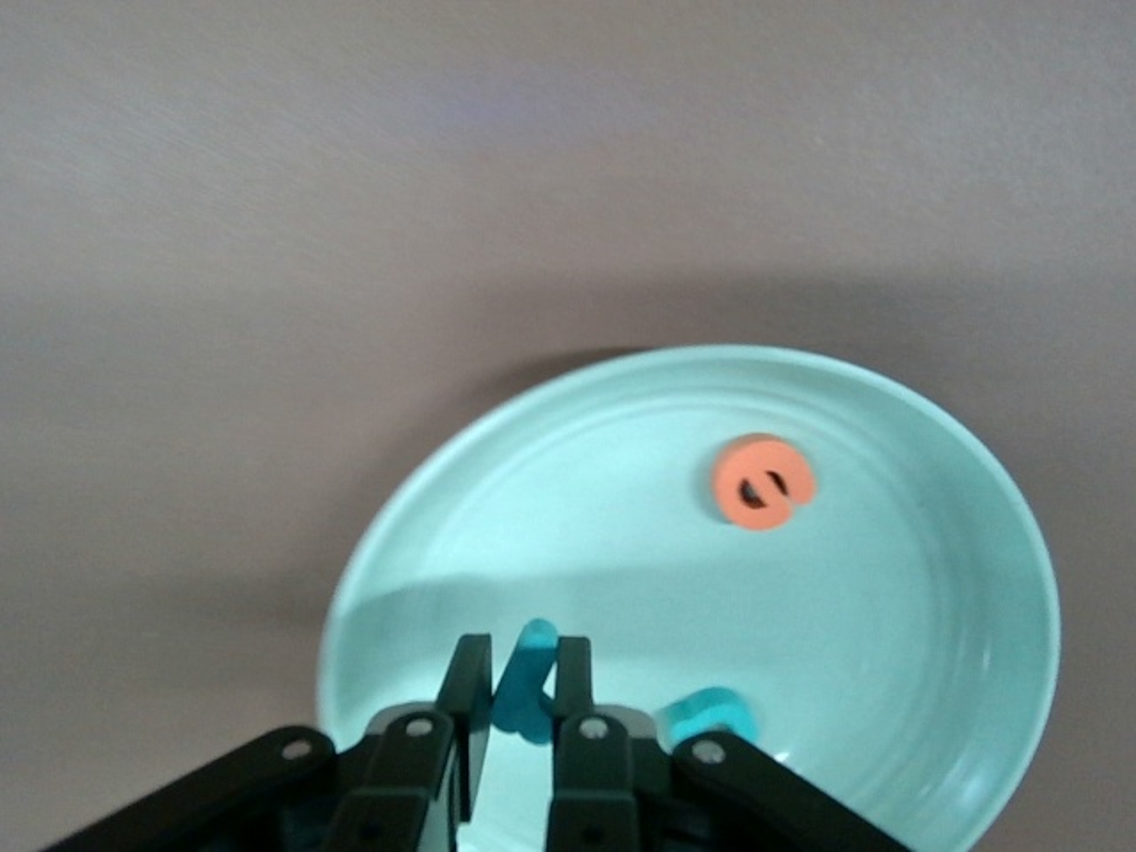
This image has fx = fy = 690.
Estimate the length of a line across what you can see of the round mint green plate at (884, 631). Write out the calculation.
Physical span: about 18.1 cm
Edge pixels: (378, 515), (1058, 636)
Span in pixels = sqrt((1058 - 378)^2 + (636 - 515)^2) = 691 px
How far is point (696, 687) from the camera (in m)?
0.207
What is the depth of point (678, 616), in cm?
19.9
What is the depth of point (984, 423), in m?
0.193
